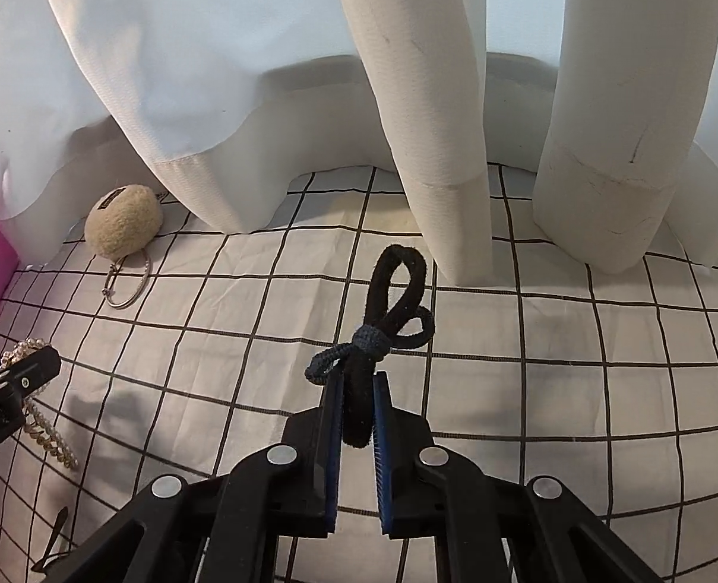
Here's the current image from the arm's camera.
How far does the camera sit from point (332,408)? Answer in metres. 0.095 metres
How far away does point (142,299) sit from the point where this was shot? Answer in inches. 8.8 inches
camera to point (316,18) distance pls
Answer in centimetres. 18.8 centimetres
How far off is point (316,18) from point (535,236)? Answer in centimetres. 20.0 centimetres
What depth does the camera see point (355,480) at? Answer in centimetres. 15.1 centimetres
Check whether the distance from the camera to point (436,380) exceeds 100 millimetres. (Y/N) Y
